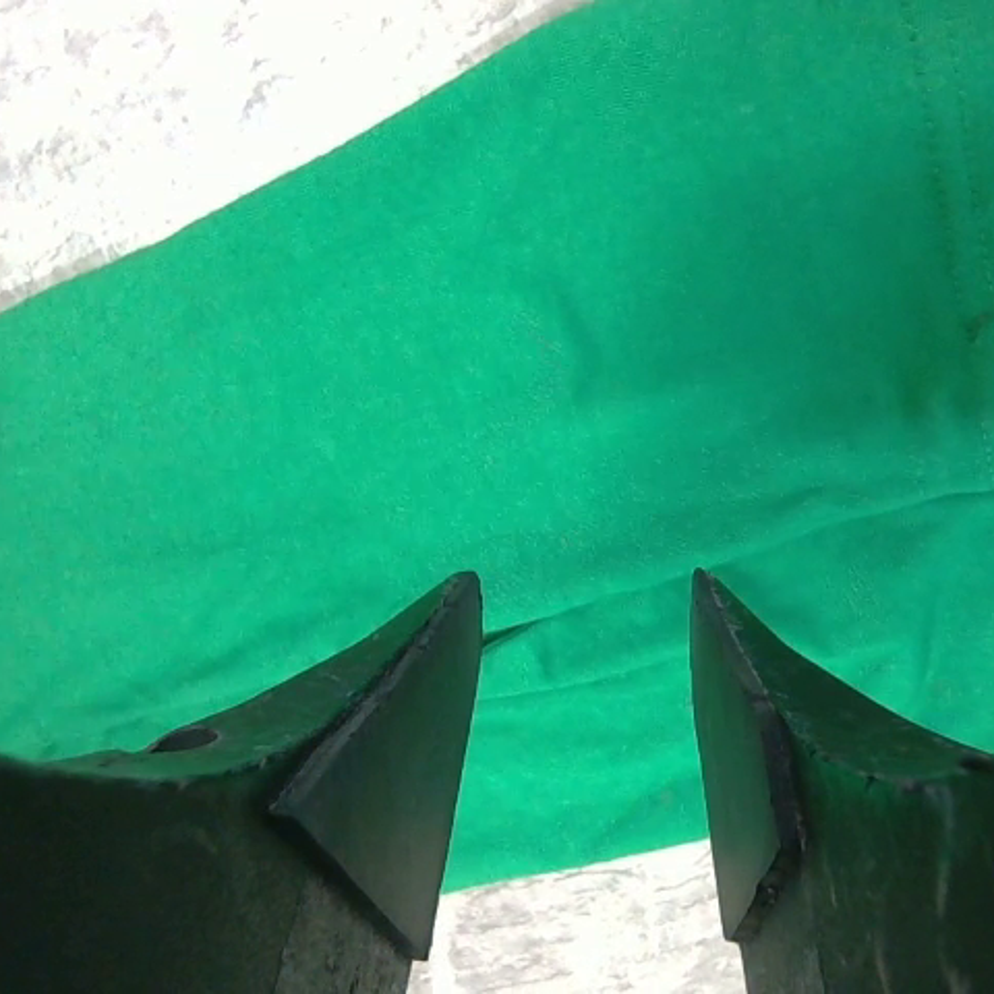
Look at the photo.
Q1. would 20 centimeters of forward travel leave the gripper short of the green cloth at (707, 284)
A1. no

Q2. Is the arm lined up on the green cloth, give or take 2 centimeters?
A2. no

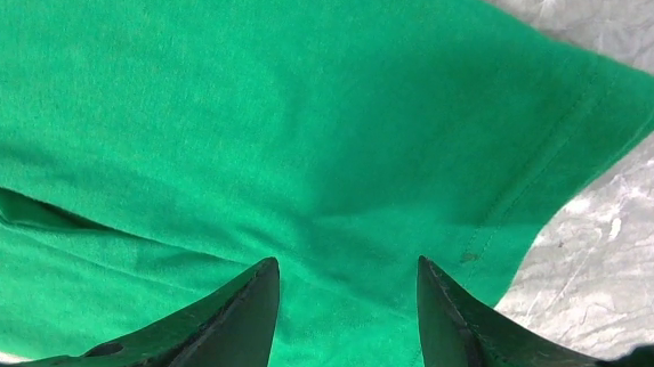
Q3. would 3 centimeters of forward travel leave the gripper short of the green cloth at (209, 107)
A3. yes

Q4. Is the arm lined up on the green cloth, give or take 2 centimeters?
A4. no

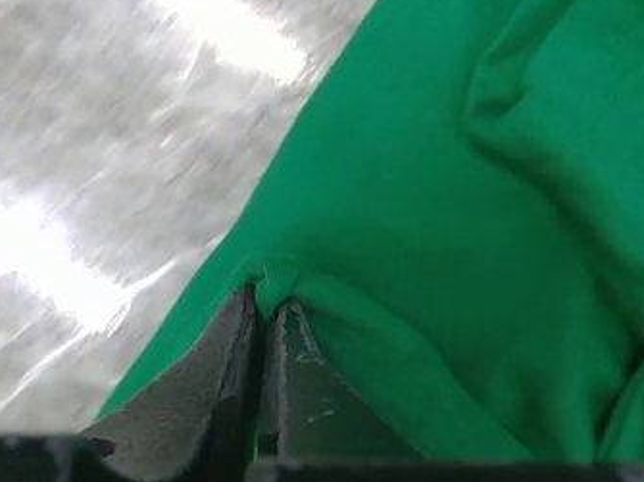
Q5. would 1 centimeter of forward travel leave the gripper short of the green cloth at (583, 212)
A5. yes

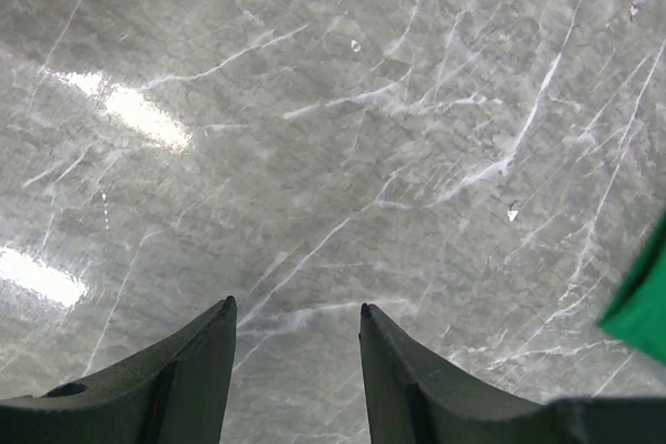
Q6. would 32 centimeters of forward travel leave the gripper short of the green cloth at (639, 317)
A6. no

